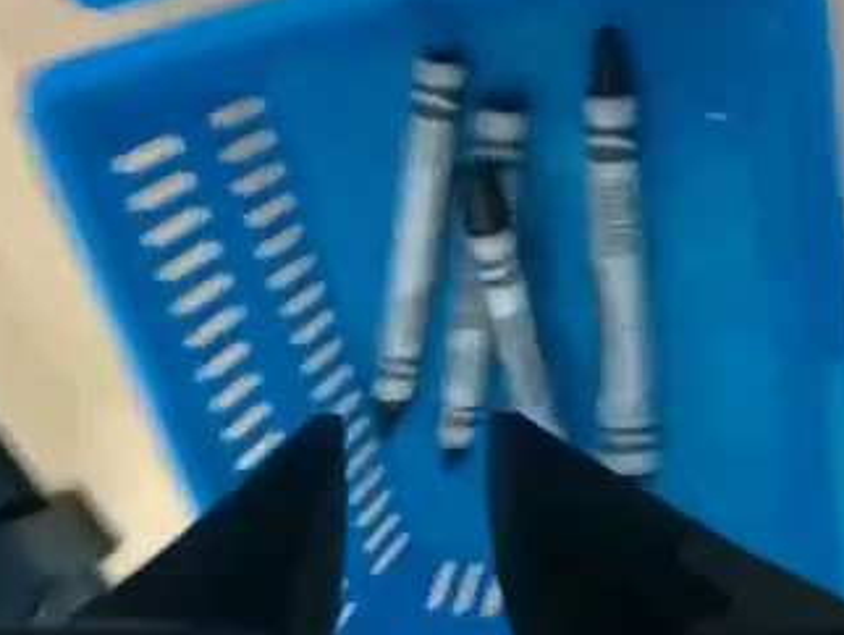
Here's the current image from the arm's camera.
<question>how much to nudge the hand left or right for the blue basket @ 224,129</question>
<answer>3.3 cm left.</answer>
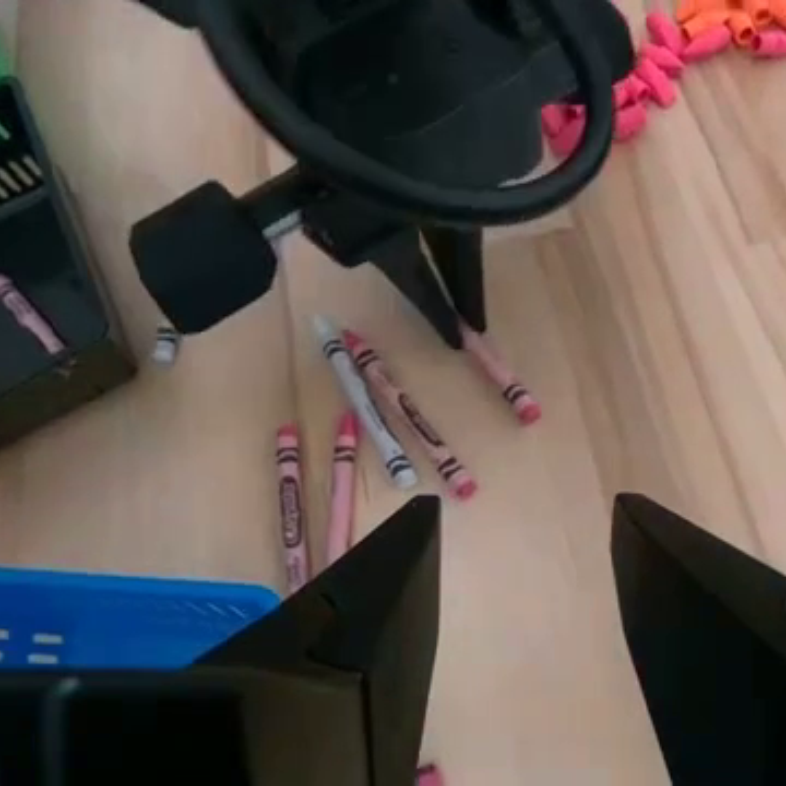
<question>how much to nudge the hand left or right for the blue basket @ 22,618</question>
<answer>16.4 cm left.</answer>
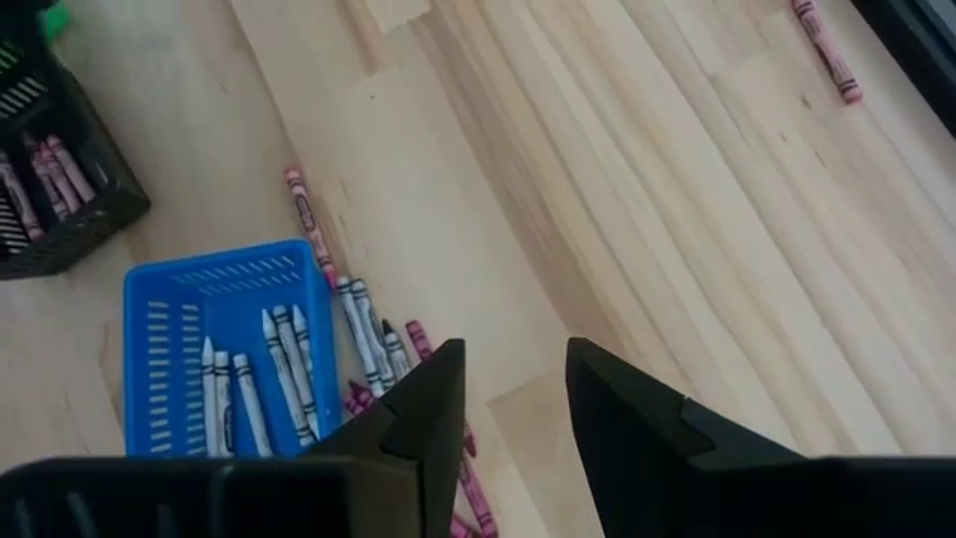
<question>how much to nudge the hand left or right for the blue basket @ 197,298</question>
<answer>19.0 cm left.</answer>
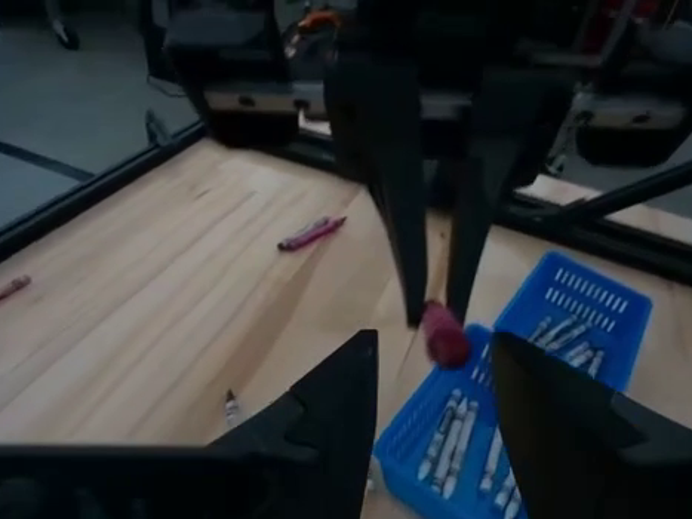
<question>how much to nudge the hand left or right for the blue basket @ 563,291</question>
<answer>16.8 cm right.</answer>
